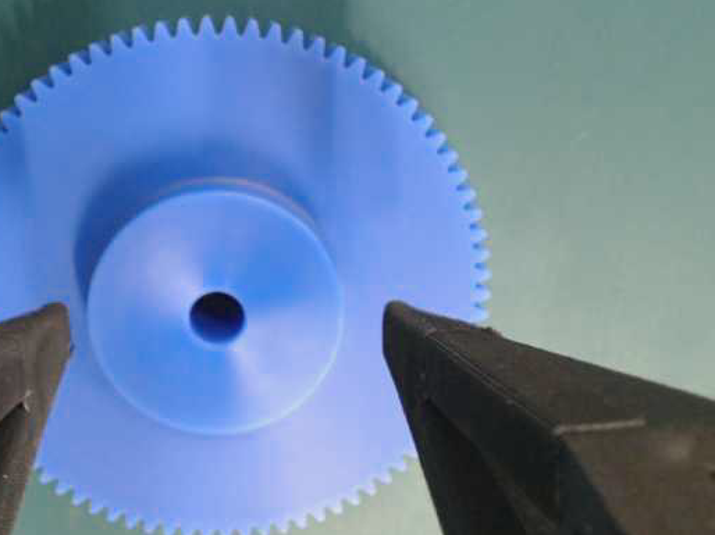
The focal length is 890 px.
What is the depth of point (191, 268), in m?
0.190
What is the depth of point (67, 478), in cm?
21.4
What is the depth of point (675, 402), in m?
0.104
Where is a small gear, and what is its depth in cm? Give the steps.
Pixel: (214, 278)
Endpoints: (77, 52), (361, 490)
Size in pixels = √((361 − 77)² + (490 − 52)²) = 522 px
True size ≈ 12.2 cm
Depth = focal length × true size / size in pixels = 890 × 12.2 / 522 = 20.8 cm
